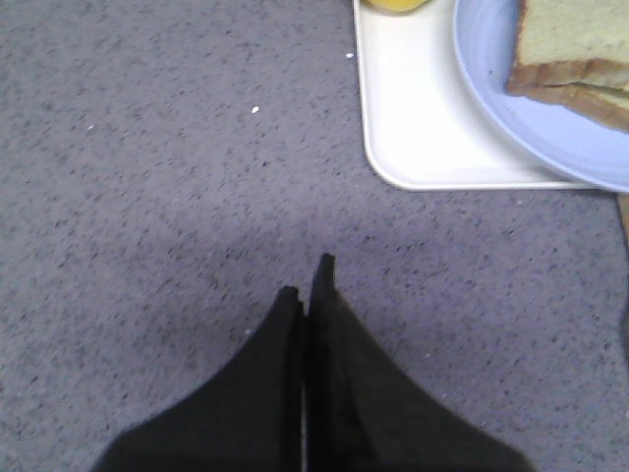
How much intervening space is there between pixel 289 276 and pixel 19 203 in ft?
0.606

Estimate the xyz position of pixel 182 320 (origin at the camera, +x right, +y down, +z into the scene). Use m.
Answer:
(-0.083, 0.066, 0.300)

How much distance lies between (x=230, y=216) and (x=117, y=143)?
3.80 inches

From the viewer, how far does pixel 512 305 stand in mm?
311

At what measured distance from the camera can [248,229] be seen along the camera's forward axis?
320 millimetres

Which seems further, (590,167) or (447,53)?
(447,53)

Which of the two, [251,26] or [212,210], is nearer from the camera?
[212,210]

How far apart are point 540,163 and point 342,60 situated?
0.161 m

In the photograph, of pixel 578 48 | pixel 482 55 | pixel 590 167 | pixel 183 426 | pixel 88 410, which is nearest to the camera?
pixel 183 426

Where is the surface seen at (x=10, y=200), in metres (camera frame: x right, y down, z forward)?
(-0.201, -0.009, 0.320)

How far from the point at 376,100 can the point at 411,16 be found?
82 mm

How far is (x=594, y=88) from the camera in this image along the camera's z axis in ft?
1.075

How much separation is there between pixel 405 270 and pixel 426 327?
0.038 meters

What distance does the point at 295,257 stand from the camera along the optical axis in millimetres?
315

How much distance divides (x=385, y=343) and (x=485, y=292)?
7.3 centimetres

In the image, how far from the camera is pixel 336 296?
11.3cm

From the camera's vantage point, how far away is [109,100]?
1.137 feet

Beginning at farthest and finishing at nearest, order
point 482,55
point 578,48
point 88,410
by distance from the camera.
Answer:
point 482,55 → point 578,48 → point 88,410

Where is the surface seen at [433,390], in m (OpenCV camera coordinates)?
(0.071, 0.106, 0.292)

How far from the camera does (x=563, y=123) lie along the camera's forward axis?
35.1 centimetres

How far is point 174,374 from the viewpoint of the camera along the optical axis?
29.0cm

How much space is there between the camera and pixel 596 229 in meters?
0.330

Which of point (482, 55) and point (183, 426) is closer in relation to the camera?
point (183, 426)
